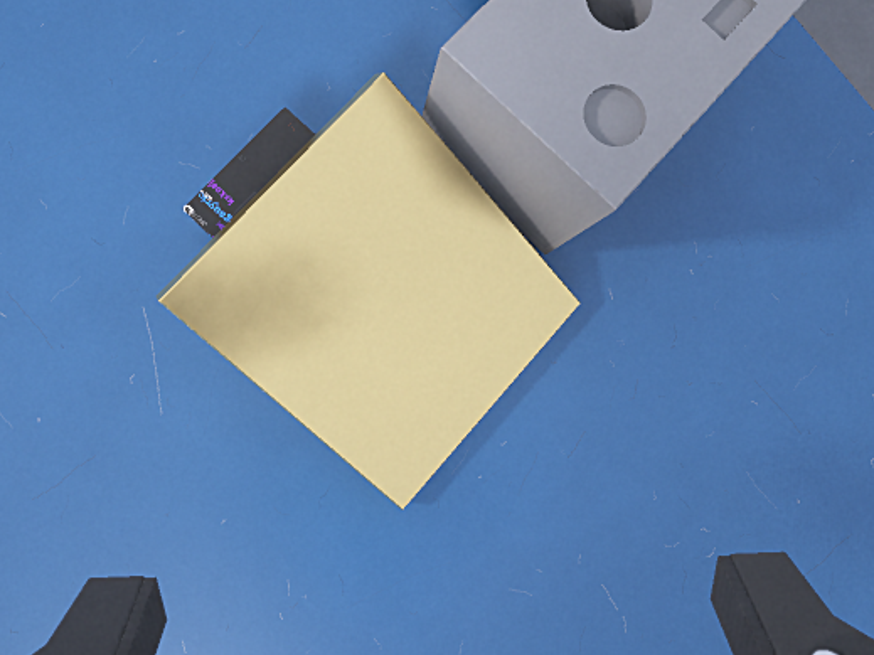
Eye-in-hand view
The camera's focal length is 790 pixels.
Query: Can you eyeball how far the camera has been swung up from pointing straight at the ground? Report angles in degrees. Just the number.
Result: 7
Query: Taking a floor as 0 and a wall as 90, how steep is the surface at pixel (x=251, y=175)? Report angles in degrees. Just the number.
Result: 0
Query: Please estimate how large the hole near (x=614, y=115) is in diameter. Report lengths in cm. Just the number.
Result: 1.8
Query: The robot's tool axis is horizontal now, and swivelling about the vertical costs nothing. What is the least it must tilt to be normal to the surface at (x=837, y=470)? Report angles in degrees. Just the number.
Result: 90
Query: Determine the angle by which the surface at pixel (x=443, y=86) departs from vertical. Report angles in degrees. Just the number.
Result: 0
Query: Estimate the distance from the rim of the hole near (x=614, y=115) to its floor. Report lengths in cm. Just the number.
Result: 0.3
